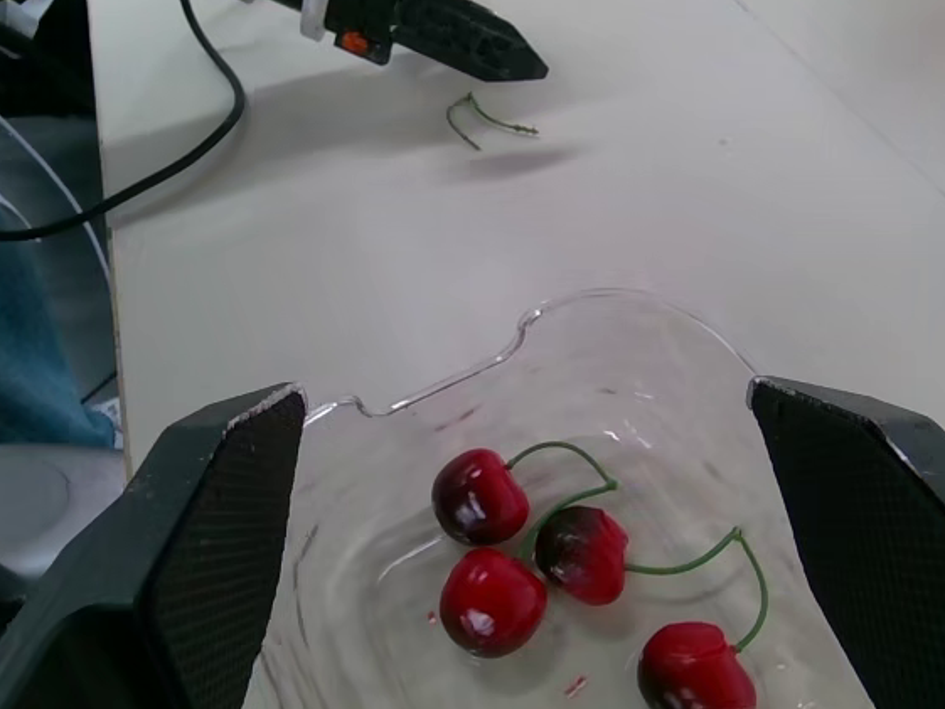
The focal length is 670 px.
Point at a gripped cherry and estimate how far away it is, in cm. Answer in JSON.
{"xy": [479, 504], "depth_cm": 22.2}
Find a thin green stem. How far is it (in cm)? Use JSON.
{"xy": [711, 554], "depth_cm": 22.5}
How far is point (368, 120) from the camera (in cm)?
35.6
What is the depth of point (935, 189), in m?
0.321
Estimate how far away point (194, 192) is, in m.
0.333
